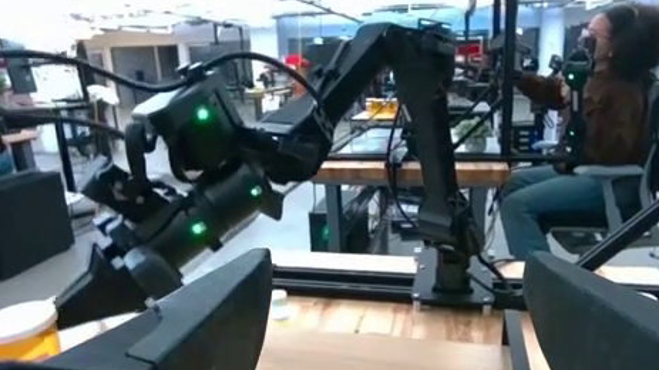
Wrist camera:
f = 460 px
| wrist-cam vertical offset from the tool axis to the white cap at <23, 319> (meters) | down 0.133 |
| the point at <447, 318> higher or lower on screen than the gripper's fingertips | lower |
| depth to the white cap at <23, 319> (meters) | 0.312 |
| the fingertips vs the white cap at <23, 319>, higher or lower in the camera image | higher |
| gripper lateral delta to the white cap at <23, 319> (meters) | left 0.245 |
